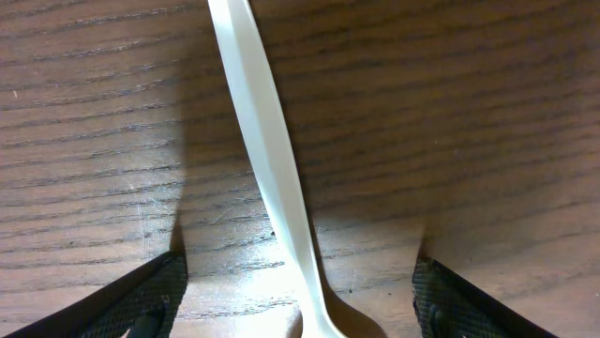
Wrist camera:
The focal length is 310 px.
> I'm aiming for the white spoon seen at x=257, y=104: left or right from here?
left
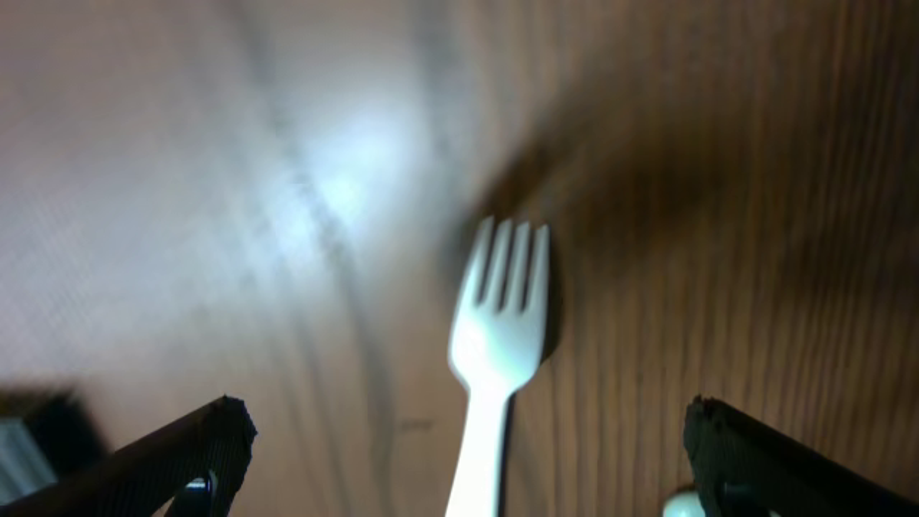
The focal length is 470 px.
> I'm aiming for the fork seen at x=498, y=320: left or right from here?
right
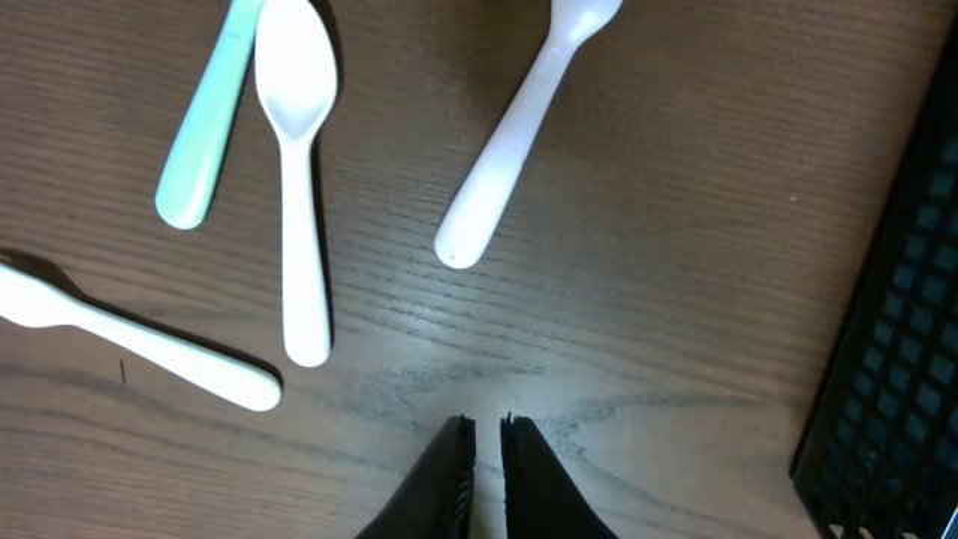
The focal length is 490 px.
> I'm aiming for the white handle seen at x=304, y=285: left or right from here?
left
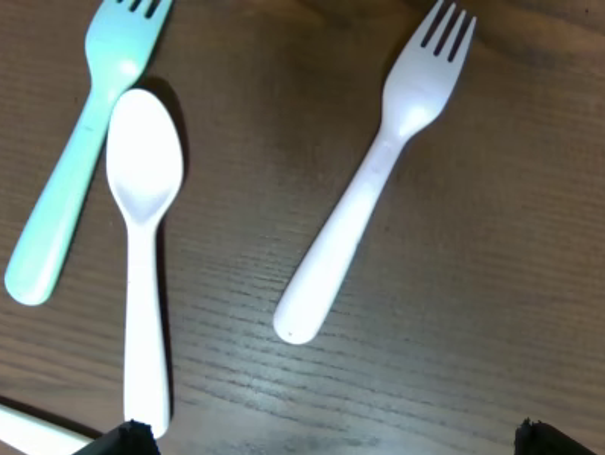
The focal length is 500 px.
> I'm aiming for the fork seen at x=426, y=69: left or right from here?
right
